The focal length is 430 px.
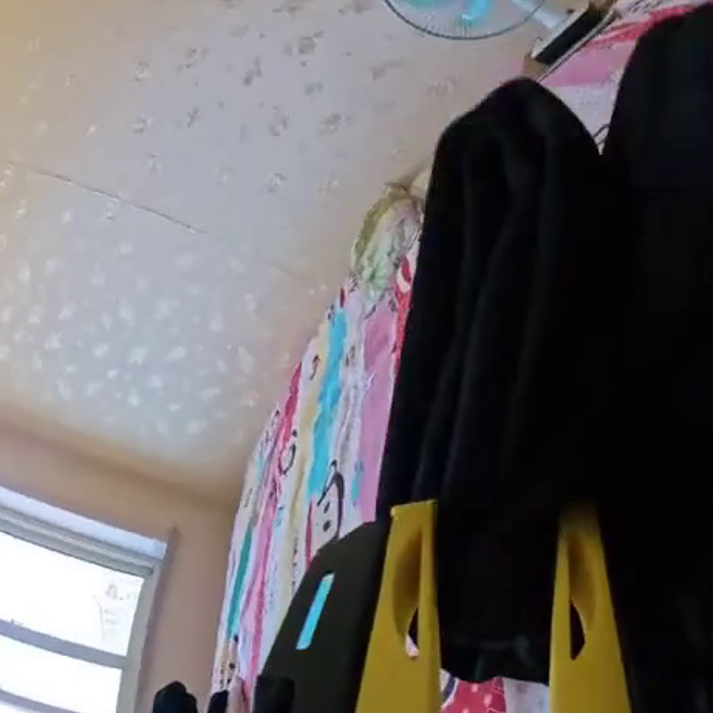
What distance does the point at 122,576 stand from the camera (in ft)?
5.80

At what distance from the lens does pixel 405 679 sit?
5.8cm

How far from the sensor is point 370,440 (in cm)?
59.4

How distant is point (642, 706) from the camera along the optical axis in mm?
41

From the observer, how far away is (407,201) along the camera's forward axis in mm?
1071

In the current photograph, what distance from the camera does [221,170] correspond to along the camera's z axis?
4.222 ft

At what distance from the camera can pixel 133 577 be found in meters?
1.78

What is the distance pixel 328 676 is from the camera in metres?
0.06

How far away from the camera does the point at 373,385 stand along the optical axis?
683mm
